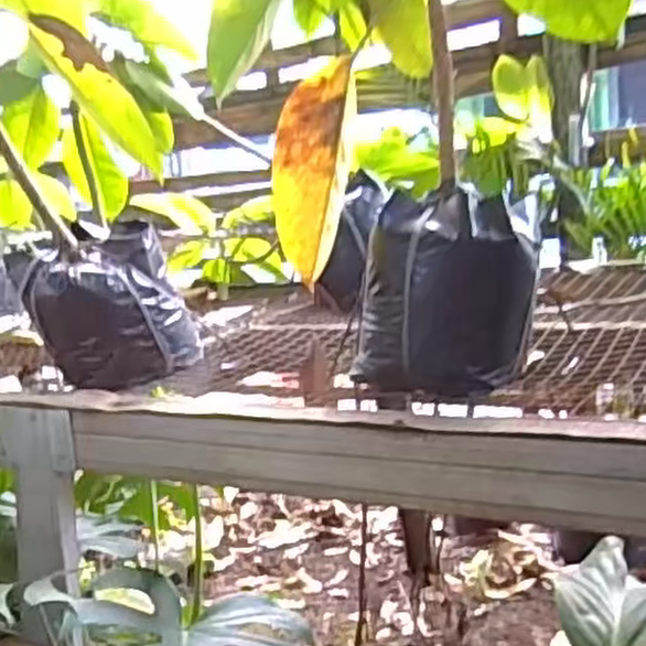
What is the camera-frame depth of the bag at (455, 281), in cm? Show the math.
Opposite edges: (446, 187), (446, 402)
Actual size across the view: about 22.8 cm
Size in the image = 402 - 187 = 215 px
Focal length: about 830 px
Distance from the camera = focal length * actual size / size in the image = 830 * 22.8 / 215 = 88.0 cm
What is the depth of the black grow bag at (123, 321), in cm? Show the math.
Opposite edges: (30, 320), (194, 321)
Actual size across the view: about 20.6 cm
Size in the image = sqrt((194 - 30)^2 + (321 - 320)^2) = 164 px
Distance from the camera = focal length * actual size / size in the image = 830 * 20.6 / 164 = 104.3 cm
